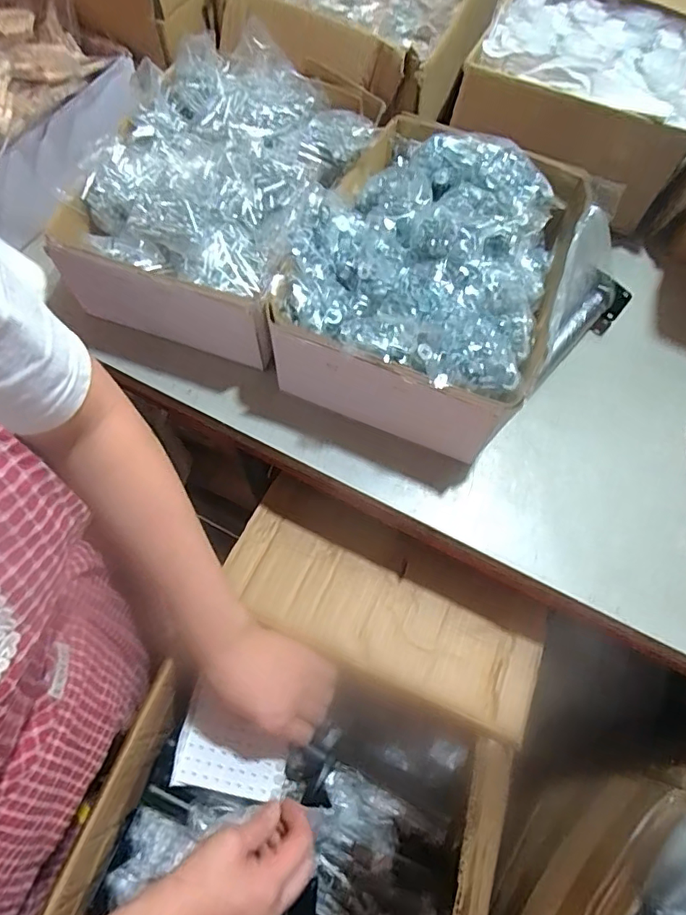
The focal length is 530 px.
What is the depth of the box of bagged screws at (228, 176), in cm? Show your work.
Edge pixels: (255, 24), (118, 323)
Physical span ~ 33.1 cm
Span in pixels = sqrt((255 - 118)**2 + (323 - 24)**2) = 329 px
Depth = focal length * physical span / span in pixels = 530 * 33.1 / 329 = 53.3 cm
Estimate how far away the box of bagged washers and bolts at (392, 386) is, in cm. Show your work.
Edge pixels: (530, 154), (414, 445)
Physical span ~ 30.1 cm
Span in pixels = sqrt((530 - 414)**2 + (445 - 154)**2) = 313 px
Depth = focal length * physical span / span in pixels = 530 * 30.1 / 313 = 51.0 cm
